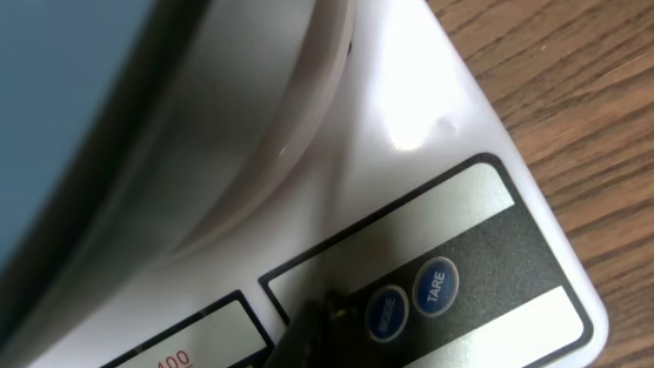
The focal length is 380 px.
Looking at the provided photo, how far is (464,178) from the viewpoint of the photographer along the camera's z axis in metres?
0.093

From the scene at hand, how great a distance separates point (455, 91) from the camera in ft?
0.307

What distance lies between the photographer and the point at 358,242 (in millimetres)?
97

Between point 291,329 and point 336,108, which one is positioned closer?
point 291,329

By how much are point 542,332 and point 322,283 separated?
57 millimetres

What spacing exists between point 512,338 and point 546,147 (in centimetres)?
5.5

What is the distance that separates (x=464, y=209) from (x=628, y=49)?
71mm

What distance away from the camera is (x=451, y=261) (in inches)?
3.75

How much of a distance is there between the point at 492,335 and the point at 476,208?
0.109 feet

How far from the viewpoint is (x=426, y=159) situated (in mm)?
94

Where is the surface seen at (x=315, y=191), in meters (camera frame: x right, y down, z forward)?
(-0.003, 0.002, 0.098)

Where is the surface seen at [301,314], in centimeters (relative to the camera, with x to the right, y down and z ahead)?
(-0.6, 2.9, 8.4)

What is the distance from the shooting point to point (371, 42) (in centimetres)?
9.6

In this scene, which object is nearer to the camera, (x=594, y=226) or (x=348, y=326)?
(x=348, y=326)

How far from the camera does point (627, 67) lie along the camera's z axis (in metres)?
0.108

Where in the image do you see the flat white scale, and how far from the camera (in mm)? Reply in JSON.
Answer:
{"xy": [422, 127], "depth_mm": 94}

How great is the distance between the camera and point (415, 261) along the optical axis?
0.315 ft

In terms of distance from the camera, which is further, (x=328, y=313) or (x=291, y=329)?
(x=328, y=313)
